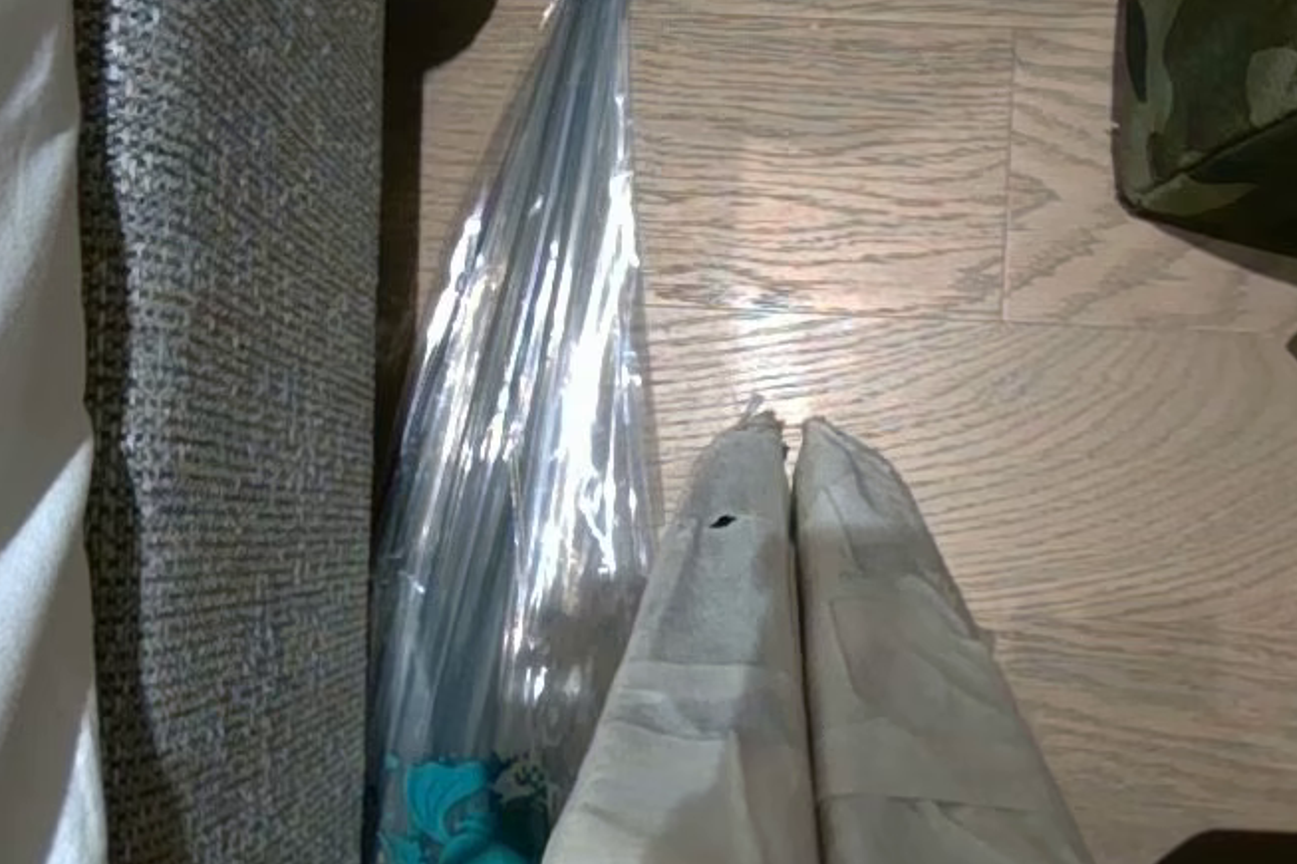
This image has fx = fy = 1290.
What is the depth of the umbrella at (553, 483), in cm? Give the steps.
True size ~ 11.2 cm
Endpoints: (394, 455), (654, 502)
Size in pixels = sqrt((654 - 394)**2 + (502 - 455)**2) = 264 px
Distance from the camera = focal length * true size / size in pixels = 1290 * 11.2 / 264 = 54.7 cm
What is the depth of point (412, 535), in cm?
52.6
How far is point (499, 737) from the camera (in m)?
0.503
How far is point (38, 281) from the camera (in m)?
0.238
